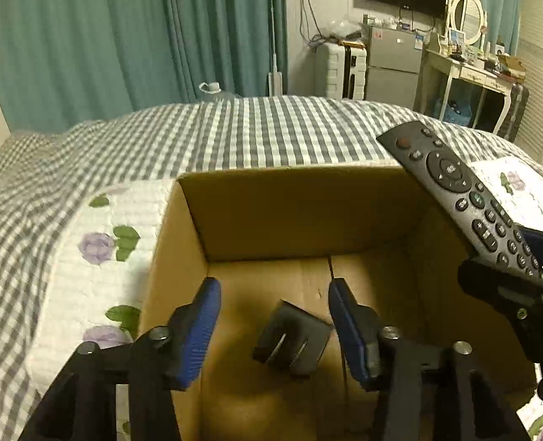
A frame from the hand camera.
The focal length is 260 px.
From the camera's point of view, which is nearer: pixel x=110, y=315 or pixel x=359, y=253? Pixel x=110, y=315
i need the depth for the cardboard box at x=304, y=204 ~18.9cm
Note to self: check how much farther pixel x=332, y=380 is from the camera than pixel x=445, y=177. ~7.4cm
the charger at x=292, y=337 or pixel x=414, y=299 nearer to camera The charger at x=292, y=337
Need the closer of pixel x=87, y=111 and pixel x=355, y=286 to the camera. Pixel x=355, y=286
